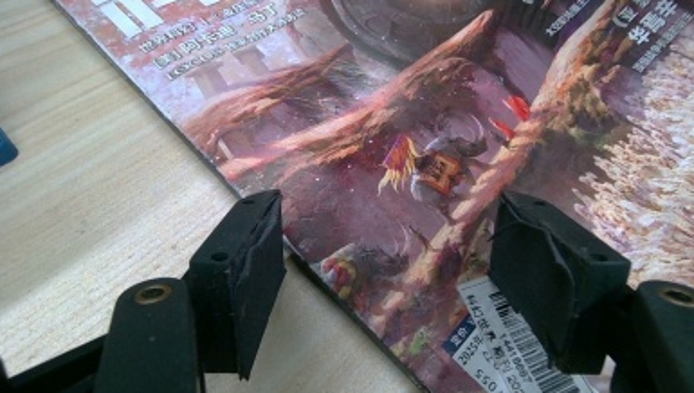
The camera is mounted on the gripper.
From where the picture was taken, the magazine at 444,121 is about 13.3 cm away.
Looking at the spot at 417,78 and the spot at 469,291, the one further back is the spot at 417,78.
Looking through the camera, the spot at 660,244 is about 11.6 cm away.
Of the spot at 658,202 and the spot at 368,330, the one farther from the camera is the spot at 658,202.
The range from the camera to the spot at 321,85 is 13.8 cm.
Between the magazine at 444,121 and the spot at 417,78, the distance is 2.1 cm.
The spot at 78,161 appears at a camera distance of 12.0 cm.
